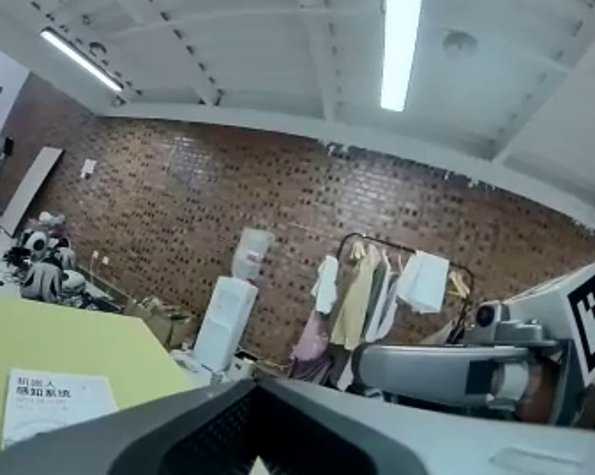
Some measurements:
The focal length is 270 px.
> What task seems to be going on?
It's unclear; nothing is being handled.
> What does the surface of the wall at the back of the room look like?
It is brown brick with scattered darker bricks across it.
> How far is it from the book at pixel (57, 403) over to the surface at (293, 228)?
approx 2.38 m
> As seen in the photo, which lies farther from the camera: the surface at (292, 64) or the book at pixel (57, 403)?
That's the surface at (292, 64).
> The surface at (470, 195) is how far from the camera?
I'd estimate 2.38 m.
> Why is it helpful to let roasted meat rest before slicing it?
Resting helps the meat hold on to more of its juices when it is cut.
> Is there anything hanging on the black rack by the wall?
Yes, several light-coloured clothes are hanging on it.
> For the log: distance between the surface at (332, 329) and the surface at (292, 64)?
That's roughly 2.45 m.
